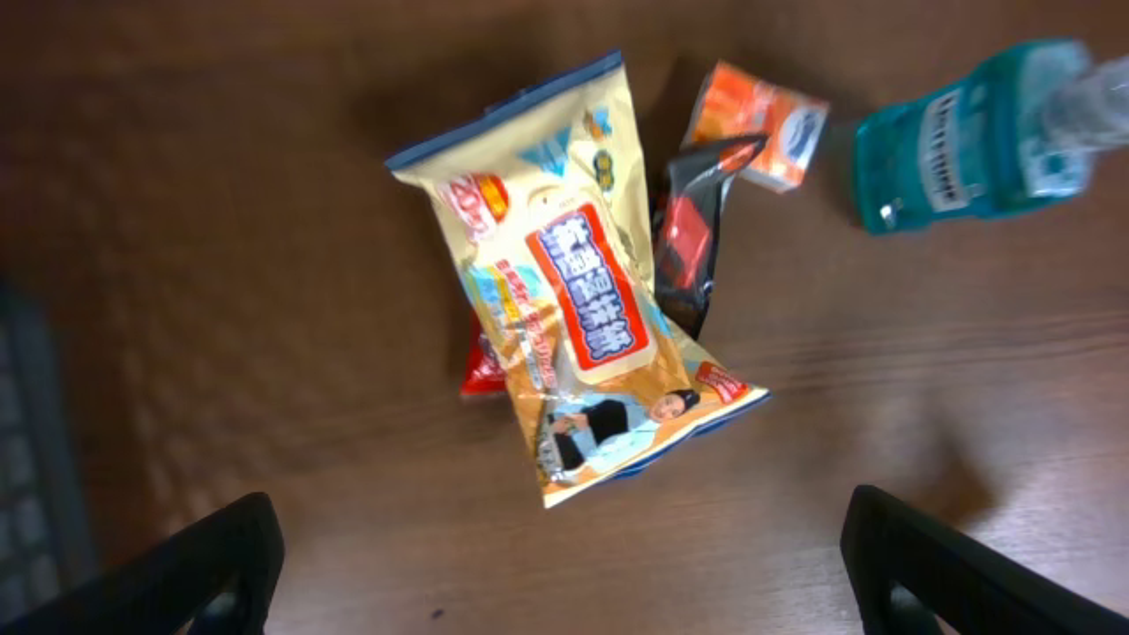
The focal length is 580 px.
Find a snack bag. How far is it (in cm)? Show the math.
Location: (531, 175)
Edges: (501, 106), (661, 450)
Size in pixels = sqrt((661 - 501)^2 + (450 - 106)^2) = 379 px
Actual size: about 20.0 cm
Distance = focal length * actual size / size in pixels = 580 * 20.0 / 379 = 30.6 cm
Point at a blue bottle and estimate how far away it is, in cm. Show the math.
Location: (978, 150)
Edges: (972, 72), (1019, 213)
Size in pixels = sqrt((1019 - 972)^2 + (213 - 72)^2) = 149 px
Actual size: about 7.0 cm
Distance = focal length * actual size / size in pixels = 580 * 7.0 / 149 = 27.2 cm
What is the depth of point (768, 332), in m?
0.379
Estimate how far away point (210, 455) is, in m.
0.383
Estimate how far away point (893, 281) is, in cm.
37.7
